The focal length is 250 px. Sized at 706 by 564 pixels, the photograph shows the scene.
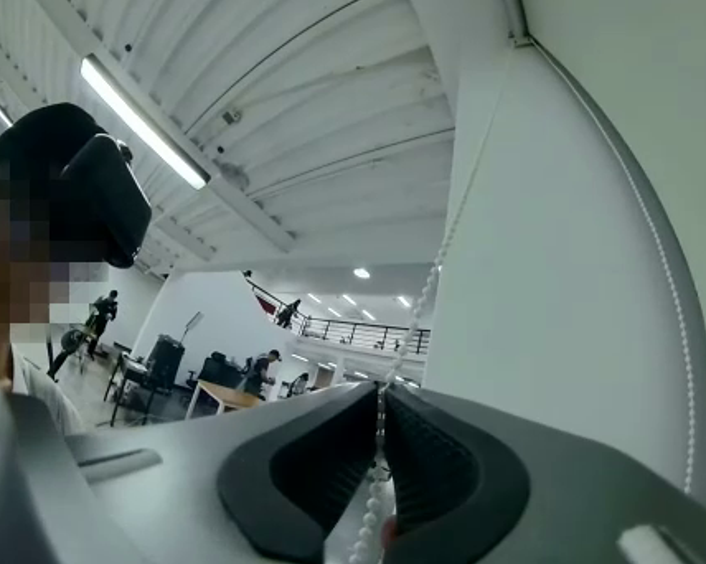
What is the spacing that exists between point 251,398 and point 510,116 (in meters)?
4.058

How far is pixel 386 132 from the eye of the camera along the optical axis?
3.856 ft

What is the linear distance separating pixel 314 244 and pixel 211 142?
118.0 centimetres

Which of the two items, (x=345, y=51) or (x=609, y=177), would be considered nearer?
(x=609, y=177)

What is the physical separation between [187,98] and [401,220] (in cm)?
171.5

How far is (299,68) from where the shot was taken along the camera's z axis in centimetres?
97.1

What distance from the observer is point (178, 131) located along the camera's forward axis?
1.507m

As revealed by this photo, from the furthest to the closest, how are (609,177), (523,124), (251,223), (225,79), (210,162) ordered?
(251,223)
(210,162)
(225,79)
(523,124)
(609,177)

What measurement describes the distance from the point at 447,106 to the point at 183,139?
72.60 inches

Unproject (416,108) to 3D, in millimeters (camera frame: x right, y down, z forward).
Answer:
(284, -828, 1000)

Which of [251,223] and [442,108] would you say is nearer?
[442,108]

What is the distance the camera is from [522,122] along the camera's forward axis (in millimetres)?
270

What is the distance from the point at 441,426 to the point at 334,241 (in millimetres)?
2105

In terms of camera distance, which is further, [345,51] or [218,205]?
[218,205]

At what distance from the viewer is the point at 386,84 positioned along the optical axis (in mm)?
942

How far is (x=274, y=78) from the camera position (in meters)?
1.050

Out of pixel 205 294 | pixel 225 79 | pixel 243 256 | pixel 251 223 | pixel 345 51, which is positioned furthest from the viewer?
pixel 205 294

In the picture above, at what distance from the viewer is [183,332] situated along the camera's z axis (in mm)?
3975

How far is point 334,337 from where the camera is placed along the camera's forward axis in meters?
4.567

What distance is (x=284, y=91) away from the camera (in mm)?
1111

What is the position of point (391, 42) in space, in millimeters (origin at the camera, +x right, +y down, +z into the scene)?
(128, -972, 750)

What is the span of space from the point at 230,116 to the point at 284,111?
1.364 feet

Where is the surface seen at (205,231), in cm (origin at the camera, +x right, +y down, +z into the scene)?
(-193.3, -63.0, 302.1)
